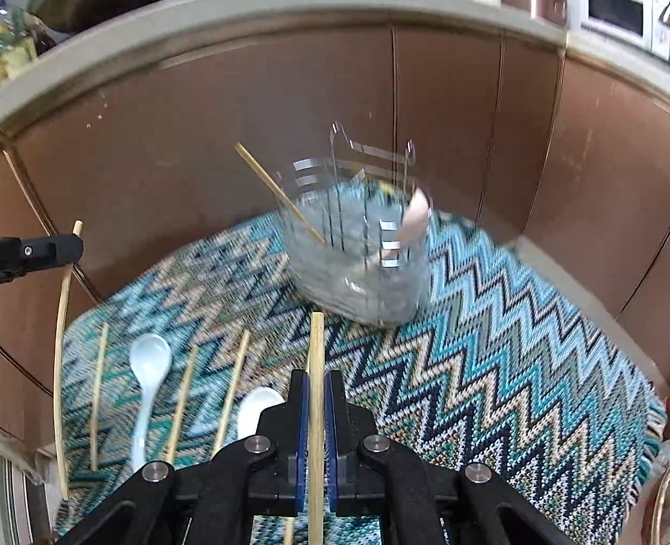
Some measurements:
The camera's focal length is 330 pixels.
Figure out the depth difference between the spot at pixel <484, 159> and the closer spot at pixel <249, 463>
Looks like 62 centimeters.

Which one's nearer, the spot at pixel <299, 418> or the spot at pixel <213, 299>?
The nearer one is the spot at pixel <299, 418>.

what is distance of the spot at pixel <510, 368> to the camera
About 29 centimeters from the camera.

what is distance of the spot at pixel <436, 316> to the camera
Somewhere near 34 centimeters.

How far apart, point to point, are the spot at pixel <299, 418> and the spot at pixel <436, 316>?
Around 28 centimeters.

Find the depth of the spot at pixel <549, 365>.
Looks like 28 centimeters.

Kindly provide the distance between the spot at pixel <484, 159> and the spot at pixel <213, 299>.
approx 67 centimeters

